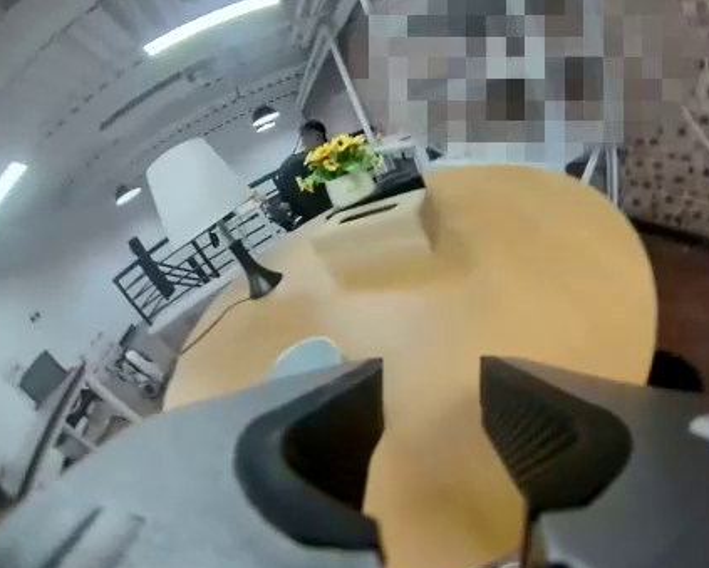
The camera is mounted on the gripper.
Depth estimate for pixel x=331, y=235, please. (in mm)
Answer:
472 mm.
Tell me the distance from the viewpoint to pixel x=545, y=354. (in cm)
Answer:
18.4 cm.
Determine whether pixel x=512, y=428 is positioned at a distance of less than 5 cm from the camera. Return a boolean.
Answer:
False
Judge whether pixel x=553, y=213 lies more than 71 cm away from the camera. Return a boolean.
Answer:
False
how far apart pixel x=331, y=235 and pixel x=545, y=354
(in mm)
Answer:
391 mm.
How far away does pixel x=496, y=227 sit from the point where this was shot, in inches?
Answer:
14.2 in.
